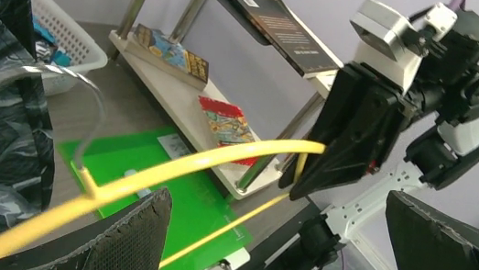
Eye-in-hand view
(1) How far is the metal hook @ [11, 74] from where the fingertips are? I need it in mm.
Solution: 273 millimeters
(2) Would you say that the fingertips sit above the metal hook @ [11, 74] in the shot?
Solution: no
